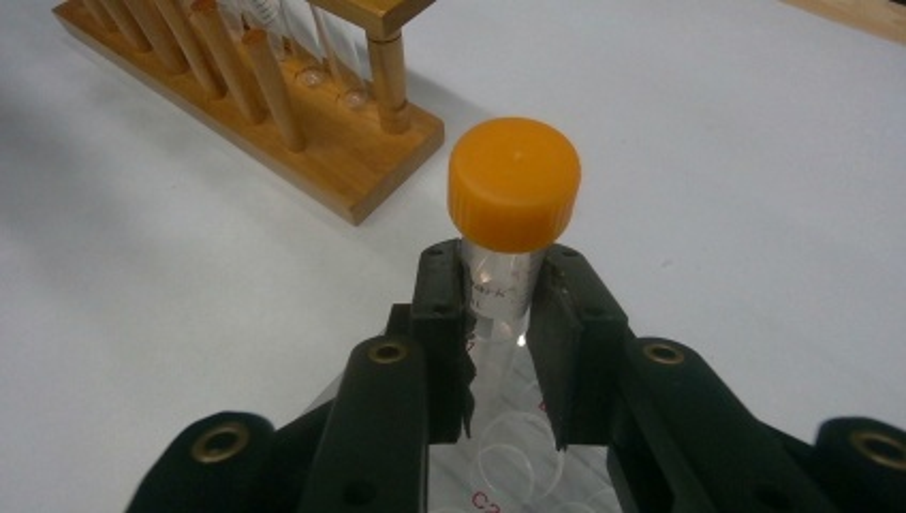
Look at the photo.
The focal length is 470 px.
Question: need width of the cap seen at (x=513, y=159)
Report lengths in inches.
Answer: 0.6

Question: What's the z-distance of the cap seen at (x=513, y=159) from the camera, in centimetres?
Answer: 5.9

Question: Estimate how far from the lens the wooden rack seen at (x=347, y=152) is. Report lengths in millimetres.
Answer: 216

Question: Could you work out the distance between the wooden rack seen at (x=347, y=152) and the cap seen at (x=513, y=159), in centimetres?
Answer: 17.0

